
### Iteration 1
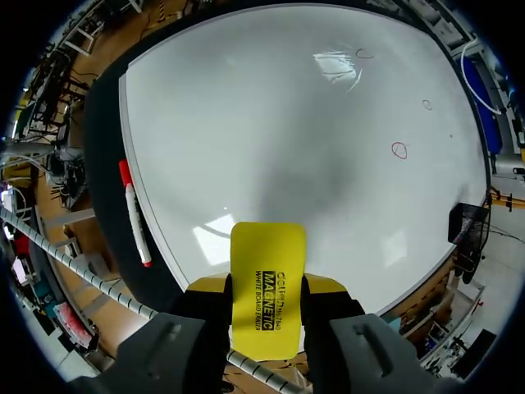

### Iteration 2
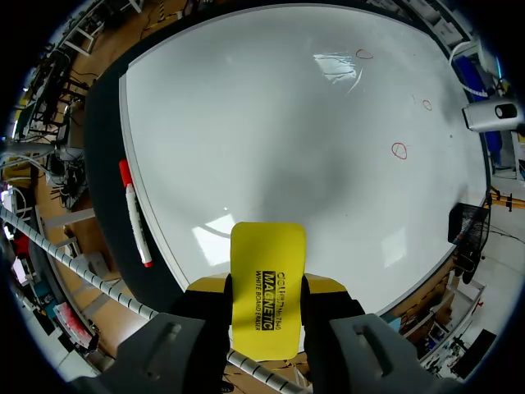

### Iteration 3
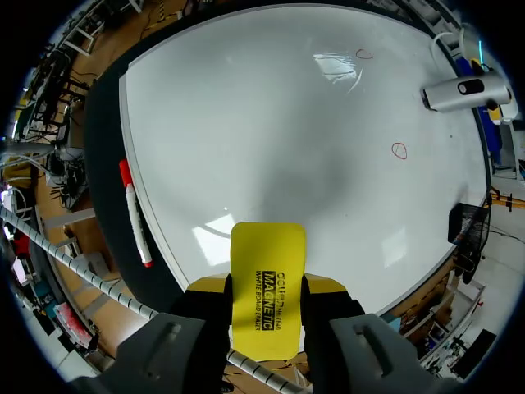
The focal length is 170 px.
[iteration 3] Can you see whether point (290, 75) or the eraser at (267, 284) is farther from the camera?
point (290, 75)
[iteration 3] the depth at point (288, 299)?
89 mm
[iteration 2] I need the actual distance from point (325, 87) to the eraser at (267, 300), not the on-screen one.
227 mm
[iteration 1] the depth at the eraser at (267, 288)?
90 mm
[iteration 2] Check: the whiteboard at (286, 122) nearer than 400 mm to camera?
yes
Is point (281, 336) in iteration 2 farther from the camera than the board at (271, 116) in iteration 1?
no
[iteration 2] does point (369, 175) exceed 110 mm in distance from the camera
yes
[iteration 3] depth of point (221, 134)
177 mm
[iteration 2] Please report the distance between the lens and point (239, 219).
188 mm
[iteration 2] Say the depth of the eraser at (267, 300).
92 mm
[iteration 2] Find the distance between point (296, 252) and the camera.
98 mm
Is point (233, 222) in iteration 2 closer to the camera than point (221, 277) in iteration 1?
no
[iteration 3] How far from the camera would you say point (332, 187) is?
187 mm
